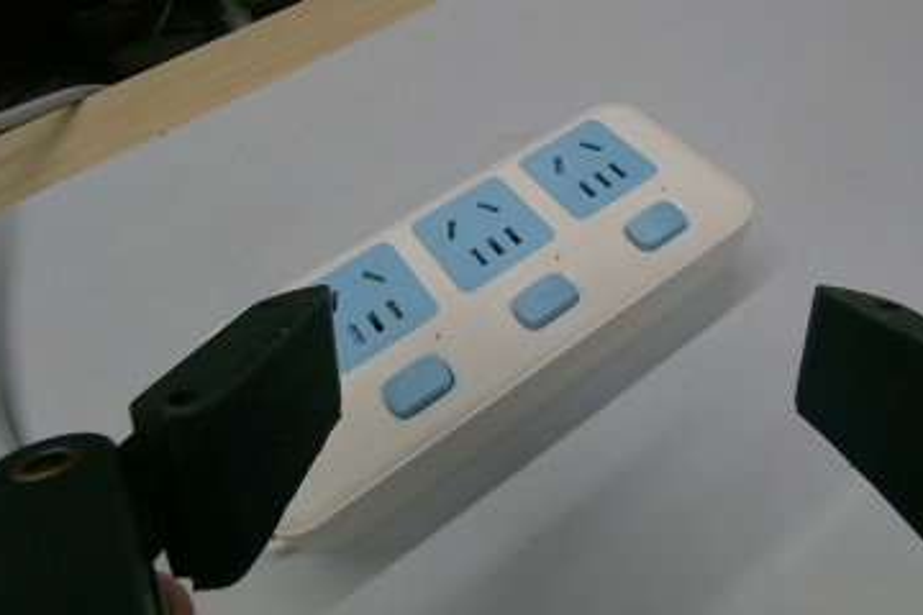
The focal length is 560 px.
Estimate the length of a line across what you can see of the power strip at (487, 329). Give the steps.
Real size ≈ 7.3 cm
Edge pixels: (409, 215), (539, 405)
Size in the image = √((539 - 409)² + (405 - 215)²) = 230 px
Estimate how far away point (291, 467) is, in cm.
8.4
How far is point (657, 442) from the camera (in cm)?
16.3
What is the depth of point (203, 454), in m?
0.07
